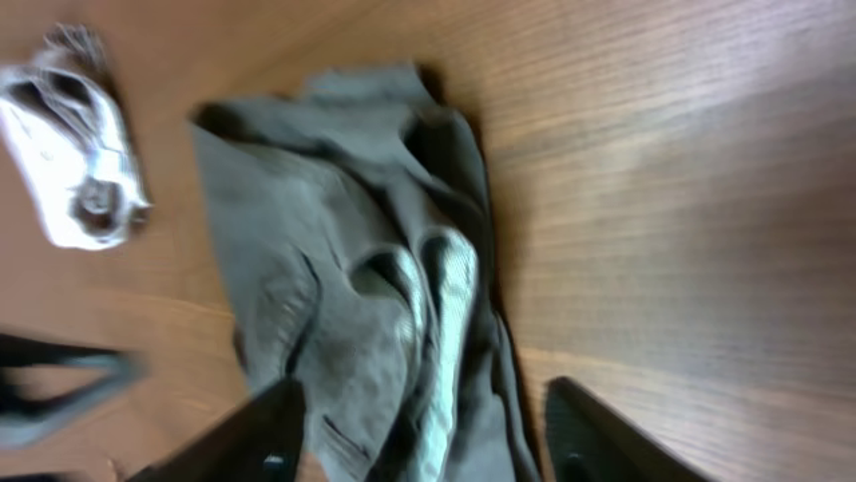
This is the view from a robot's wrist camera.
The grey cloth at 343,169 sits 16.2 cm from the gripper's fingertips.
